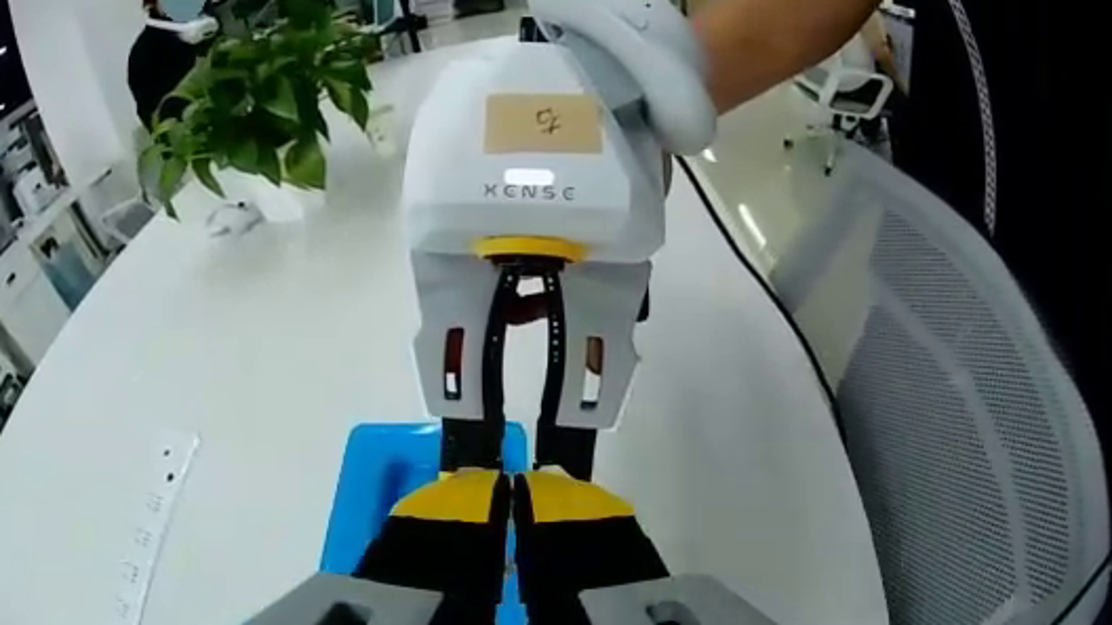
Compute the real length of the tan sticker located at (525,123). [mm] Reply in plain English.
Around 25 millimetres long.
Find the depth of the tan sticker located at (525,123). [mm] Reply in plain English.
94 millimetres, roughly.
